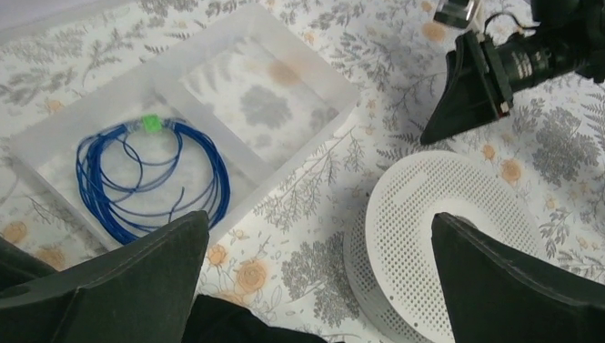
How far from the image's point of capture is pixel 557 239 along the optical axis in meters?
0.480

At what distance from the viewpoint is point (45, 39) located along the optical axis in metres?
0.441

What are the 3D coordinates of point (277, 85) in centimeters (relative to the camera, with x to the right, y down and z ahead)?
(-3.0, -10.5, 48.3)

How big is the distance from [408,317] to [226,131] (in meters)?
0.265

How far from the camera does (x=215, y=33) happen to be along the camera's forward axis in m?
0.441

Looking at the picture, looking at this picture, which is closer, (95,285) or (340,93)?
(95,285)

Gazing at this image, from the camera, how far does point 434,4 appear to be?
624 mm

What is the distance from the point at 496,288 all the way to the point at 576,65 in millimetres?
414

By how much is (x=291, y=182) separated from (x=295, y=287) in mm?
112

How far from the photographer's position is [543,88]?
0.598 meters

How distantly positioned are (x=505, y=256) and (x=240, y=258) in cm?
31.7

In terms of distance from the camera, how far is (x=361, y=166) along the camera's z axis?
46.1 cm

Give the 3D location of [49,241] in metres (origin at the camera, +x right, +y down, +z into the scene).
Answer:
(-0.223, 0.062, 0.357)

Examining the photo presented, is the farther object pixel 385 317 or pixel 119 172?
pixel 119 172

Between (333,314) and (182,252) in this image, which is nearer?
(182,252)

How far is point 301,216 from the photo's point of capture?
419 mm

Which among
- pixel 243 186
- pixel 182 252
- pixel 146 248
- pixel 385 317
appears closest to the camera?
pixel 146 248

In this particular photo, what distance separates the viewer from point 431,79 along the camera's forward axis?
548 millimetres

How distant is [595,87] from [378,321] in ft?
1.891

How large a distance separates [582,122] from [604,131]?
0.042 meters

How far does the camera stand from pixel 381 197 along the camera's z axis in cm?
37.2

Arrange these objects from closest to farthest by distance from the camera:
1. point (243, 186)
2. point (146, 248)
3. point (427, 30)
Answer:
1. point (146, 248)
2. point (243, 186)
3. point (427, 30)

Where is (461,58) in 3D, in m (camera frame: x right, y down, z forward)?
(0.170, -0.121, 0.406)
